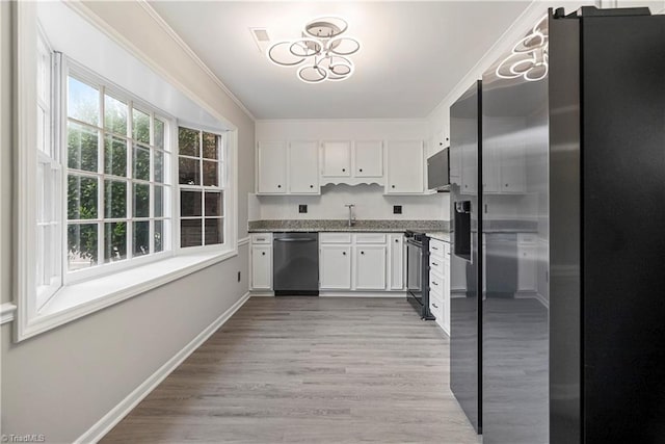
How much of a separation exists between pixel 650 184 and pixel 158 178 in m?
3.25

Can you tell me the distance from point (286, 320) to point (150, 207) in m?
1.73

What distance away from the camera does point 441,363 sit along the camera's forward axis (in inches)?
102

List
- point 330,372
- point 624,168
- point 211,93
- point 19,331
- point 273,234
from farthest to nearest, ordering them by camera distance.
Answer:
point 273,234 → point 211,93 → point 330,372 → point 19,331 → point 624,168

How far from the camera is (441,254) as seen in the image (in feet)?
10.5

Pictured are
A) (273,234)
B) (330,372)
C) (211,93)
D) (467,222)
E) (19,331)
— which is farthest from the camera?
(273,234)

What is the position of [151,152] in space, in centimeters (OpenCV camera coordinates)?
(-156, -60, 294)

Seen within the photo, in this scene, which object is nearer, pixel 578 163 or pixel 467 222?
pixel 578 163

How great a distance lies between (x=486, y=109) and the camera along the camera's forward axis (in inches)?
59.1

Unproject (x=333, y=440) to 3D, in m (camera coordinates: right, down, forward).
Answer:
(0.00, 1.10, 1.72)

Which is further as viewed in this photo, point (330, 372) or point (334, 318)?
point (334, 318)

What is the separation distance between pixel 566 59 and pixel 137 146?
2.83 metres

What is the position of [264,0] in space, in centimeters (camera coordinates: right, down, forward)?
(-42, -135, 208)

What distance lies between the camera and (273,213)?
5133 mm

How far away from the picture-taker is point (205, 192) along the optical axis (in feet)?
12.0

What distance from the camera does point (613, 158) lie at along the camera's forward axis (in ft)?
3.36

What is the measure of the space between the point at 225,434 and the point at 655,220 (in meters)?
2.02

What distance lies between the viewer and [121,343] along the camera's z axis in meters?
1.92

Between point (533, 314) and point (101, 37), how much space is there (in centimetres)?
237

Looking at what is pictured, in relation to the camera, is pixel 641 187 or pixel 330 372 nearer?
pixel 641 187

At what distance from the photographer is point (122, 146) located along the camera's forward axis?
251 centimetres

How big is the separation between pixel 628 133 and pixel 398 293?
382 centimetres

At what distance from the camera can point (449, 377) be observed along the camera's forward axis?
7.66 feet
